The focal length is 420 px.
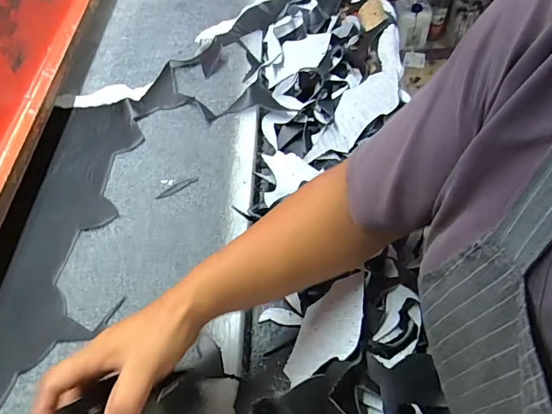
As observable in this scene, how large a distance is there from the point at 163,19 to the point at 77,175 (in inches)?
15.07

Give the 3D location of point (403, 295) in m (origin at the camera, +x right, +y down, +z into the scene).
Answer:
(0.130, 0.090, 0.432)

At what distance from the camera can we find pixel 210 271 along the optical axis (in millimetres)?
363

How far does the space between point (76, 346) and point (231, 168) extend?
0.290m

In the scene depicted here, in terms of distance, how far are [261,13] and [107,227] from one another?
1.629 ft

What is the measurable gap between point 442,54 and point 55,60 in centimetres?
193.5

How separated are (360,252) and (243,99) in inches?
14.07

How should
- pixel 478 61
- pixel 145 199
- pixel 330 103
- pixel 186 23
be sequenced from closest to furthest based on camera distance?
pixel 478 61 → pixel 145 199 → pixel 330 103 → pixel 186 23

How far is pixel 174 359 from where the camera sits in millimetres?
330

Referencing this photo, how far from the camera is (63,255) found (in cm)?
53.2

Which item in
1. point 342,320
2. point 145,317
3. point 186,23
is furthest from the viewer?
point 186,23

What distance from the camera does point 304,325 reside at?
485 millimetres

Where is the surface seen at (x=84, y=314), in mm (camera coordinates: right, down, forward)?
(-218, 123, 485)

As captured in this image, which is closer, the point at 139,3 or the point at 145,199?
the point at 145,199

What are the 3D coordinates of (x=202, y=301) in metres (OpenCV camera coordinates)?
(-0.061, 0.079, 0.353)

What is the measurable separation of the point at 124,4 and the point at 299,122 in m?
0.487

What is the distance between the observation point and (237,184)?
579 millimetres

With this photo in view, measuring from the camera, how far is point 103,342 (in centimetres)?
33.4

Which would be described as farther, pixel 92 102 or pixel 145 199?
pixel 92 102

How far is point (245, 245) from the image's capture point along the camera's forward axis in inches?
15.17

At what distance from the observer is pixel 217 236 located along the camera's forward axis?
1.768ft

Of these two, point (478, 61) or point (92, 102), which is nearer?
point (478, 61)

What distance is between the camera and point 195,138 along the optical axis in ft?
2.098
